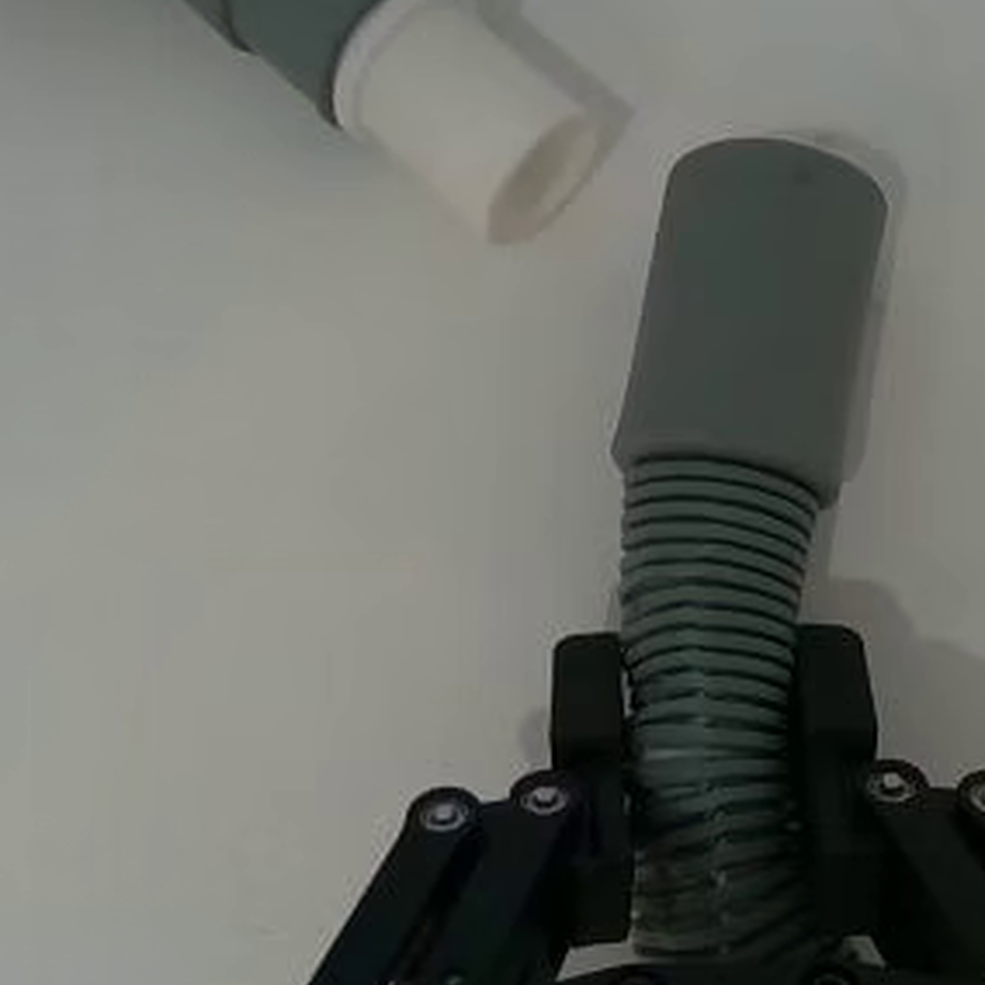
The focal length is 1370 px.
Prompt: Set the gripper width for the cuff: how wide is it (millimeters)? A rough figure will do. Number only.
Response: 29

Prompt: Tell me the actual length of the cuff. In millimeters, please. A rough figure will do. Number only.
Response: 42

